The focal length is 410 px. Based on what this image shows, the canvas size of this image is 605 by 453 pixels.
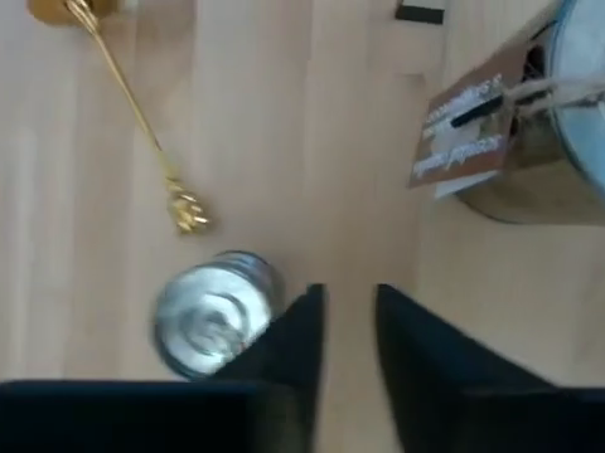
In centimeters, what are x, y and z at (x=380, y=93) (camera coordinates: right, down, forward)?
(6.3, -10.8, 33.0)

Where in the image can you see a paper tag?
[470, 120]

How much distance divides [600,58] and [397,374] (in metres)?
0.09

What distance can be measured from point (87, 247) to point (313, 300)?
299 mm

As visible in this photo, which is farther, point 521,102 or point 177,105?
point 177,105

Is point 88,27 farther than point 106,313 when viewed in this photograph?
No

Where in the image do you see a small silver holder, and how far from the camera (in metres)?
(216, 316), 0.249 metres

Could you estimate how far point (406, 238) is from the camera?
33.2 cm

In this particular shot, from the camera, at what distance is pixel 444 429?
61 millimetres

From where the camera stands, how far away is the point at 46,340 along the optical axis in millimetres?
336

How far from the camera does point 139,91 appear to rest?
0.33 metres

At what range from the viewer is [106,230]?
1.096ft

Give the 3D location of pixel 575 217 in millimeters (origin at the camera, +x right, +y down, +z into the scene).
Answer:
(83, -3, 122)

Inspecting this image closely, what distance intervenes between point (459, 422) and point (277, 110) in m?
0.30

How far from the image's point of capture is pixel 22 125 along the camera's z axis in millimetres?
333

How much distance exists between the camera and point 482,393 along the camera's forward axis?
0.174 ft

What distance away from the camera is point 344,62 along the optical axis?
1.081 feet

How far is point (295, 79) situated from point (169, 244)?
6.63 inches

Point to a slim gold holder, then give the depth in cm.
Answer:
[136, 120], 33.2 cm
